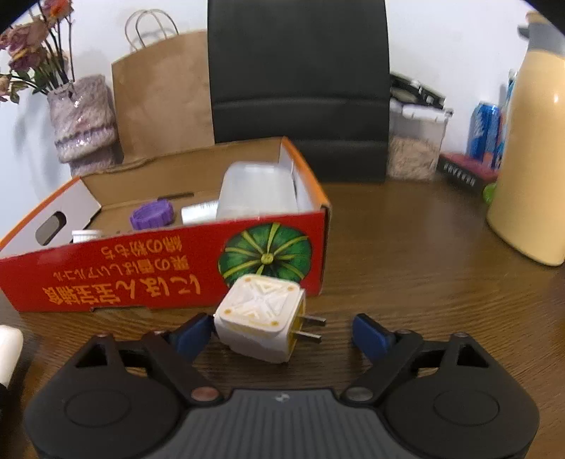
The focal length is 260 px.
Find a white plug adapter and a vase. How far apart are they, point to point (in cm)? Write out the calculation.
White plug adapter: at (261, 317), depth: about 13.7 cm
Vase: at (82, 119), depth: about 31.0 cm
Gap across the image: about 43.1 cm
Depth gap = 31.0 - 13.7 = 17.3 cm
Straight-line distance = sqrt(gap across the image^2 + depth gap^2) = sqrt(43.1^2 + 17.3^2) = 46.4 cm
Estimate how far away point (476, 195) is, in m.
0.35
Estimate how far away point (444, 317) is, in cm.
16.5
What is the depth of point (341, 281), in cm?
20.5
